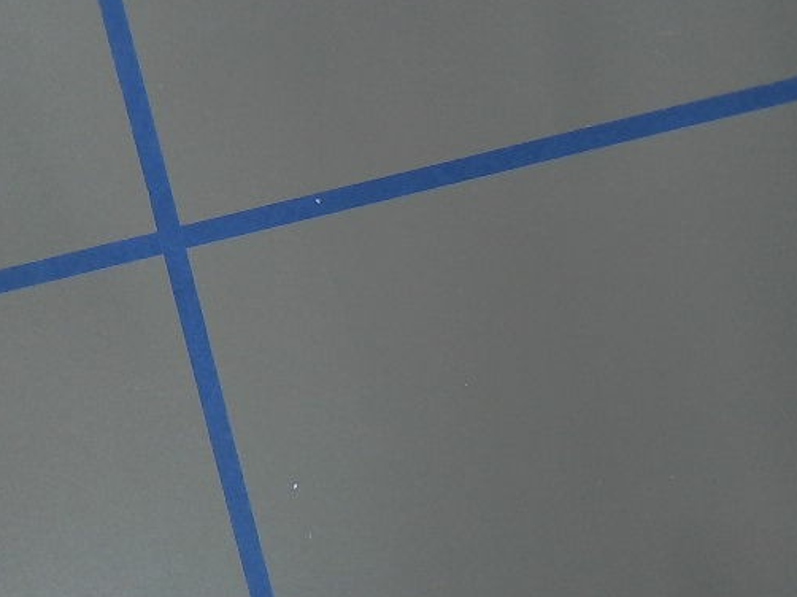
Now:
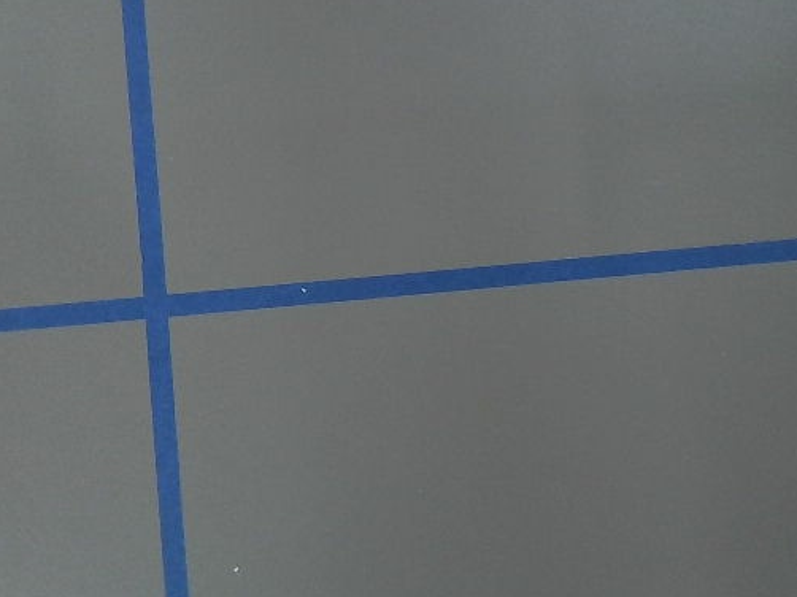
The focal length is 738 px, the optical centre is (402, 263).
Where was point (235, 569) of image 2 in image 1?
[294, 485]
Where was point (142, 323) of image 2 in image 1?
[160, 258]
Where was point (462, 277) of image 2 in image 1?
[478, 163]
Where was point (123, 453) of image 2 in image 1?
[165, 389]
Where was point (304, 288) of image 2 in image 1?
[317, 199]
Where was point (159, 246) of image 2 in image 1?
[164, 178]
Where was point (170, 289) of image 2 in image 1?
[183, 221]
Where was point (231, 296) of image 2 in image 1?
[245, 218]
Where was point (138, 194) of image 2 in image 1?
[134, 128]
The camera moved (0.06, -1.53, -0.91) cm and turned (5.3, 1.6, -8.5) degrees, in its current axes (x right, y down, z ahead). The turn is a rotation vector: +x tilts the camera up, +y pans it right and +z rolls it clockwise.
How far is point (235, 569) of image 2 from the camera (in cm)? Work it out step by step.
Match in image 1: (294, 485)
Lens distortion: small
With the camera's turn undone = (294, 485) rotated by (-5.3, -1.6, 8.5) degrees = (231, 542)
Disparity in y = 542 - 569 = -27 px
Pixels from centre = 542 - 263 = 279 px
Depth = (focal length × move down - pixels from centre × move ahead) / disparity = (738 × (-1.53) - 279 × (-0.91)) / (-27) = (-1129.14 - (-253.89)) / (-27) = -875.25 / (-27) = 32.4 cm
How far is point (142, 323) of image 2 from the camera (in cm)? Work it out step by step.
Match in image 1: (160, 258)
Lens distortion: small
With the camera's turn undone = (160, 258) rotated by (-5.3, -1.6, 8.5) degrees = (135, 289)
Disparity in y = 289 - 323 = -34 px
Pixels from centre = 289 - 263 = 26 px
Depth = (focal length × move down - pixels from centre × move ahead) / disparity = (738 × (-1.53) - 26 × (-0.91)) / (-34) = (-1129.14 - (-23.66)) / (-34) = -1105.48 / (-34) = 32.5 cm
